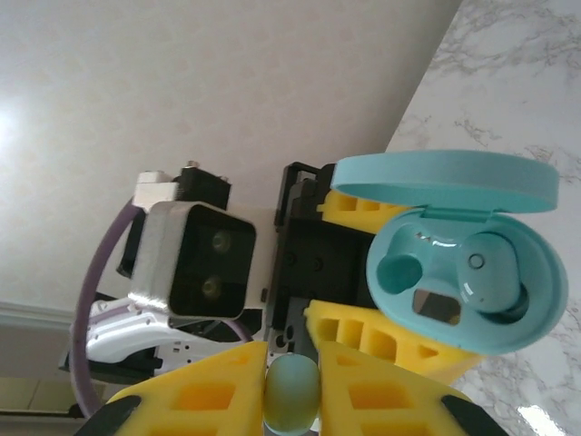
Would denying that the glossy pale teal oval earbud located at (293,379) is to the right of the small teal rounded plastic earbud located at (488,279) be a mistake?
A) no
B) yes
A) no
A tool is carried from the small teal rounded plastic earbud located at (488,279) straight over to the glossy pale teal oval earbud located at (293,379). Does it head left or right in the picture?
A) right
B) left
B) left
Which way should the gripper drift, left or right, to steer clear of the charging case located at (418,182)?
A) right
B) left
B) left
